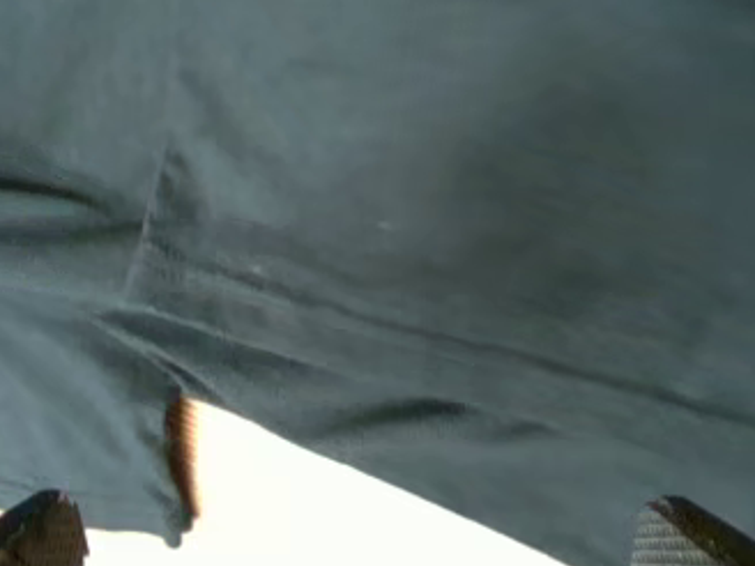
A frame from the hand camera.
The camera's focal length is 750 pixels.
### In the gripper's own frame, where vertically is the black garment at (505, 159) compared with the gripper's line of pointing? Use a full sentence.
On the wrist cam picture, the black garment at (505, 159) is away from where the fingers aim, vertically, by 0.011 meters up.

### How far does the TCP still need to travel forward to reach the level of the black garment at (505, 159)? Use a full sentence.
Counting only the direction the gripper points, the black garment at (505, 159) is ahead of the jaw tips by 0.128 meters.

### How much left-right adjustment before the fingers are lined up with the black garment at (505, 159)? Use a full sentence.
To line the gripper up with the black garment at (505, 159), it needs to move 0.040 meters to the right.

